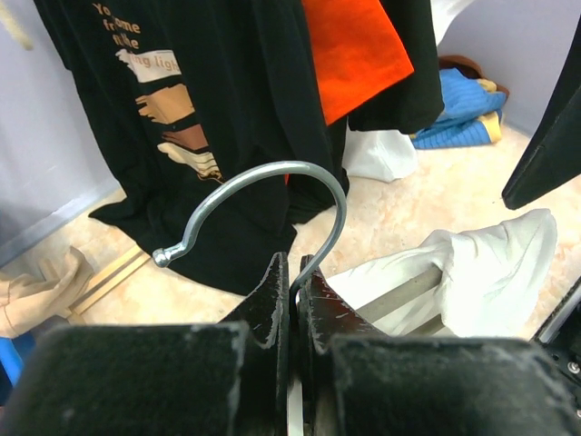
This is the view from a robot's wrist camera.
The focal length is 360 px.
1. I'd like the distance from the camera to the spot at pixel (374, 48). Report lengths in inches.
13.5 inches
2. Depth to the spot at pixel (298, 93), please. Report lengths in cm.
30.9 centimetres
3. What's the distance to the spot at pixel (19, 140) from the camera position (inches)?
23.6 inches
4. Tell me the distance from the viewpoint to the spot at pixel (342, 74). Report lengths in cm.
36.8 centimetres
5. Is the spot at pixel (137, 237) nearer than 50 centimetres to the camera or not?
No
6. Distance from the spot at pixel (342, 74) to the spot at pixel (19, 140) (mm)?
571 millimetres
